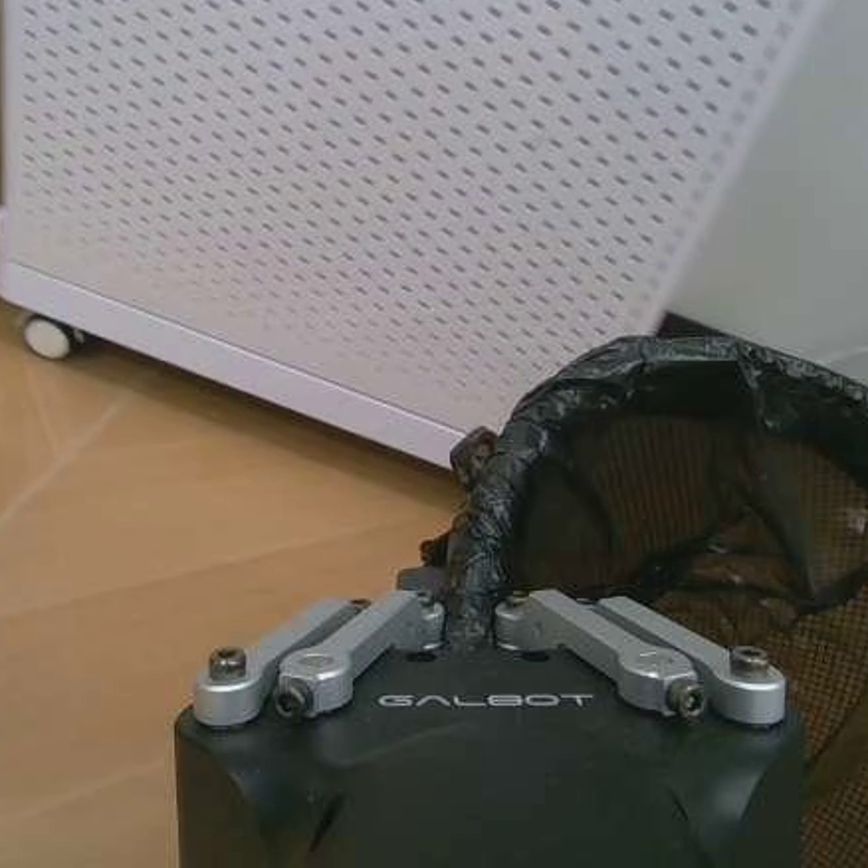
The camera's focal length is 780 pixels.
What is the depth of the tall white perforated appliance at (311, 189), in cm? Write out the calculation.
Actual size ~ 58.0 cm
Edge pixels: (4, 189), (722, 189)
Size in pixels = 722 - 4 = 718 px
Distance = focal length * actual size / size in pixels = 780 * 58.0 / 718 = 63.0 cm
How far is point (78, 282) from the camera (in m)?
0.704
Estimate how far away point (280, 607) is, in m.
0.624
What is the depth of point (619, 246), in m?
0.571
